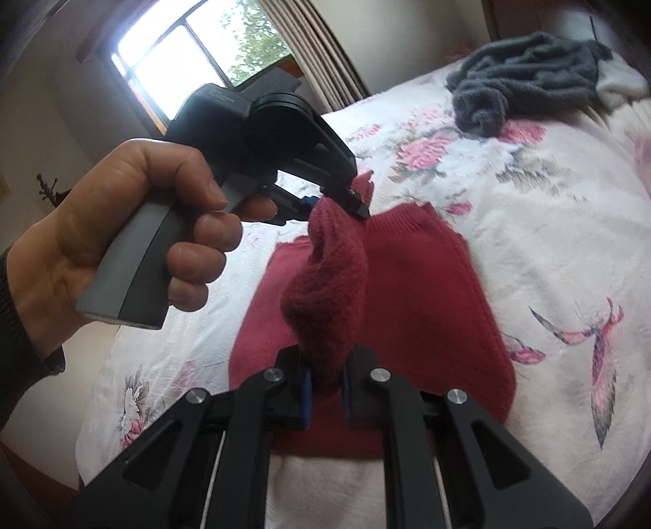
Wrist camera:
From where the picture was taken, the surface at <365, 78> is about 121.3 centimeters away.
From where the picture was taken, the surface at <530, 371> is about 12.3 centimeters away.
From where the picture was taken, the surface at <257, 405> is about 6.3 centimeters away.
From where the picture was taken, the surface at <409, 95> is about 70.7 centimeters away.
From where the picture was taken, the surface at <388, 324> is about 20.9 centimeters away.
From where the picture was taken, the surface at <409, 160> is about 40.9 centimeters away.
